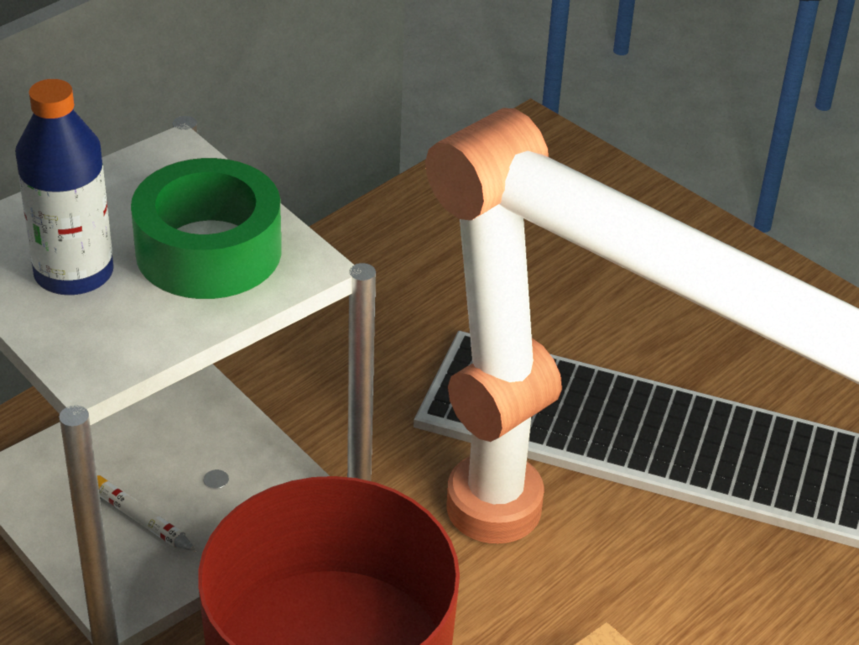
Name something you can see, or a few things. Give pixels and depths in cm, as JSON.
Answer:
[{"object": "bottle", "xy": [64, 194], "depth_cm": 126.9}]

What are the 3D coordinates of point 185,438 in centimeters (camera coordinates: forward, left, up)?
(159.3, 21.9, -10.4)

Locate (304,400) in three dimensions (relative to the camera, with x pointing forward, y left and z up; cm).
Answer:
(165.9, 11.7, -7.3)

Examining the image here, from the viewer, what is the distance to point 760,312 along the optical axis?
50.62 inches

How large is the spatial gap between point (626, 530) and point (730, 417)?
0.17 meters

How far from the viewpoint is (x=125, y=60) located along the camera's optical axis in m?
1.85

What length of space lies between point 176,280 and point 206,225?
0.09 metres

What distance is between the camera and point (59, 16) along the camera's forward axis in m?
1.75

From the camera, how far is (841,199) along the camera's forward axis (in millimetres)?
2941

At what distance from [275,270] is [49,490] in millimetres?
334

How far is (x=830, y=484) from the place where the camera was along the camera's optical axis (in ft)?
5.18

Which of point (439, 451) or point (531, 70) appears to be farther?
point (531, 70)

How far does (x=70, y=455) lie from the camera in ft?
4.11

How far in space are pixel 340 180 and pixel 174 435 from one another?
0.70 m

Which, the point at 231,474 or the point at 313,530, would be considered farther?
the point at 231,474

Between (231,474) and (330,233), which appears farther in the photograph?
(330,233)

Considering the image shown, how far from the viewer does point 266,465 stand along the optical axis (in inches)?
61.90

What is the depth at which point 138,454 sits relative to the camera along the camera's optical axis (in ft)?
5.17
